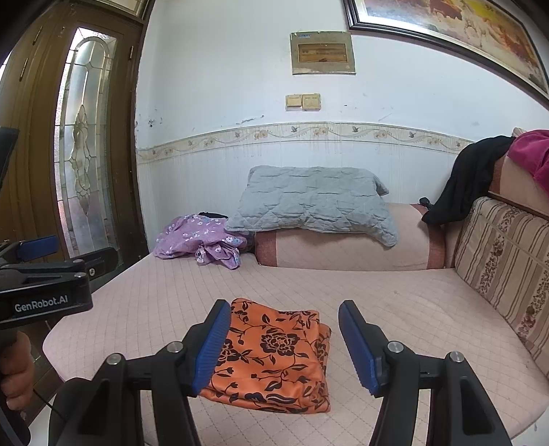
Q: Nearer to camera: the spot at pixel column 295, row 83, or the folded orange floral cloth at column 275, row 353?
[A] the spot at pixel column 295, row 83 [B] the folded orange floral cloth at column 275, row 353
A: B
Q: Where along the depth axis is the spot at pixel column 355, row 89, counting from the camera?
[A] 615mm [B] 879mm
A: B
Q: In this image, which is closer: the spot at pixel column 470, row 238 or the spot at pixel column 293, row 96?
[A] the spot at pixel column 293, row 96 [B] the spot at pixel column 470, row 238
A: B
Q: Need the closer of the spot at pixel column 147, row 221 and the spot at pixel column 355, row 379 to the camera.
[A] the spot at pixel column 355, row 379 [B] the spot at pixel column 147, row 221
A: A
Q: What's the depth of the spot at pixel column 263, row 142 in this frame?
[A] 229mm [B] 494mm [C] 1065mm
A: C
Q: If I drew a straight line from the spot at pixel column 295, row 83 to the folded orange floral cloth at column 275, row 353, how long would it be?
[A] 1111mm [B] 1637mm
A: A
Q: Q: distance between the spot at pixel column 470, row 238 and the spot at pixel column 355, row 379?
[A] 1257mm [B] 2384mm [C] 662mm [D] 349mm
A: C
